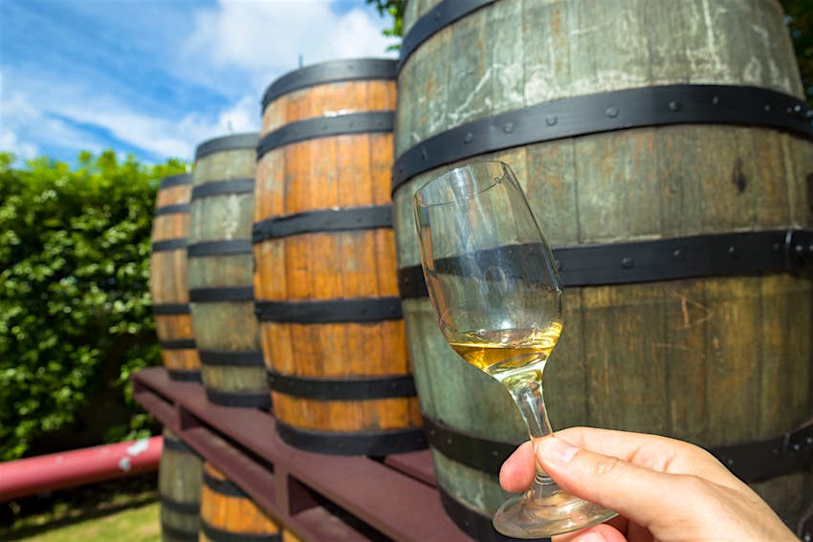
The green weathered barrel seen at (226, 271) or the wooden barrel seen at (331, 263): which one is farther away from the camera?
The green weathered barrel.
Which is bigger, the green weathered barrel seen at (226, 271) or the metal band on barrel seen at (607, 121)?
The green weathered barrel.
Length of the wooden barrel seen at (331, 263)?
0.9 metres.
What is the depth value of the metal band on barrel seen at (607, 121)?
0.9 metres.
